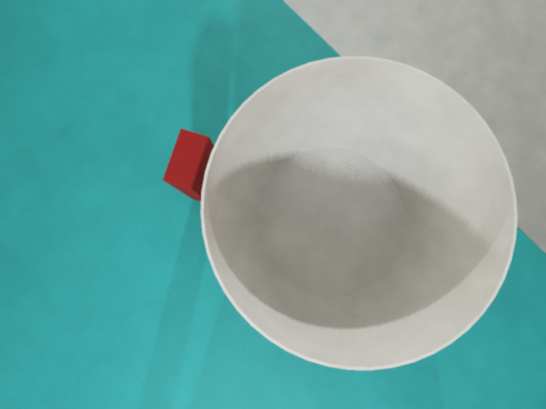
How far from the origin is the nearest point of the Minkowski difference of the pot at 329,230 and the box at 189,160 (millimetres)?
11
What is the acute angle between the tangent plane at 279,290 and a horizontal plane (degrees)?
70
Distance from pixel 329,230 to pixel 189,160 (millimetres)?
141
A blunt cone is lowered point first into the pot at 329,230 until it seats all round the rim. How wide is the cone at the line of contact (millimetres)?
179
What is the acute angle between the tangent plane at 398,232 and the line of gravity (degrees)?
90
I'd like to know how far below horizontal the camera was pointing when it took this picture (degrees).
83
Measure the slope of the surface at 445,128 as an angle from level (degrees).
83
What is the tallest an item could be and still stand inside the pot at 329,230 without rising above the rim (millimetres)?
109
